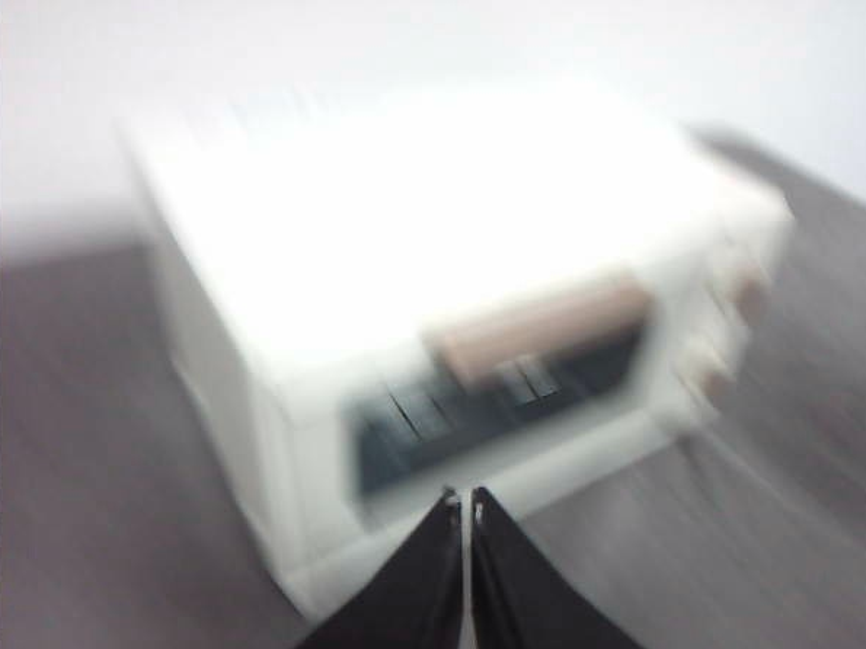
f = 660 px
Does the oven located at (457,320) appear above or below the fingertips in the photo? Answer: Above.
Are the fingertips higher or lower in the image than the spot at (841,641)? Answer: Higher.
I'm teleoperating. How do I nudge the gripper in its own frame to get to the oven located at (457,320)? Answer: 0.005 m left, 0.027 m down, 0.191 m forward.
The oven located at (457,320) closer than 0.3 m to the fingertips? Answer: Yep.
